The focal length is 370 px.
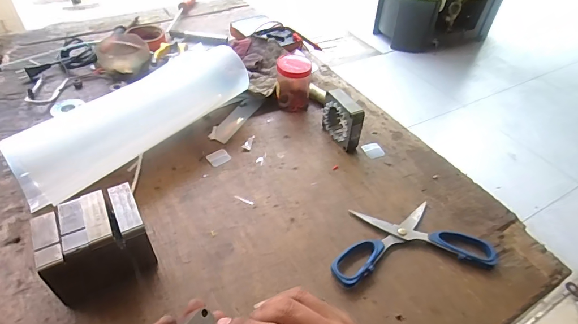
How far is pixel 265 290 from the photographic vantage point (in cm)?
41.1

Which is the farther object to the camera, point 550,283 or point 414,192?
point 414,192

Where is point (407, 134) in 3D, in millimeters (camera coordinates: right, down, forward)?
(199, -46, 612)

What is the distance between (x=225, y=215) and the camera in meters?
0.484

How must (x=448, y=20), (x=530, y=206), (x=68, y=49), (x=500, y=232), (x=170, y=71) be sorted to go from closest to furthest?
1. (x=500, y=232)
2. (x=170, y=71)
3. (x=68, y=49)
4. (x=530, y=206)
5. (x=448, y=20)

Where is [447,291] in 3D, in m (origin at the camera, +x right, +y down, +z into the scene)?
(0.181, 0.149, 0.419)

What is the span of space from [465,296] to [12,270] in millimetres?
514

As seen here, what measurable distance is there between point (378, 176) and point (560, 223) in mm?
1242

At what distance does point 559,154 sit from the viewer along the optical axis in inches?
66.46

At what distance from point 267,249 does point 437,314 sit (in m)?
0.203

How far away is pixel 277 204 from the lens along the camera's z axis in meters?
0.501

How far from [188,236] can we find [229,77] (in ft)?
0.914

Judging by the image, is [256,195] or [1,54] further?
[1,54]

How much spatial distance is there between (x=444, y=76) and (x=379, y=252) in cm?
185.9

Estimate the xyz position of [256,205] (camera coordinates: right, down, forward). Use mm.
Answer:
(-44, 59, 496)

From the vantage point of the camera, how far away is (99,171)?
1.825 feet

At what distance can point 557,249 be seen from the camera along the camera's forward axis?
136.2cm

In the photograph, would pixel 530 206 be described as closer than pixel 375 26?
Yes

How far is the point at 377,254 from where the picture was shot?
437 millimetres

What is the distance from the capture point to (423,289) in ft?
1.370

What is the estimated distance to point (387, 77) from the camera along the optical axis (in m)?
2.179

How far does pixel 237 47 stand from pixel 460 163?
4.312ft

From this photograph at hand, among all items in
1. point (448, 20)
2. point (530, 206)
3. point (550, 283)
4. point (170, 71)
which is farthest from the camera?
point (448, 20)
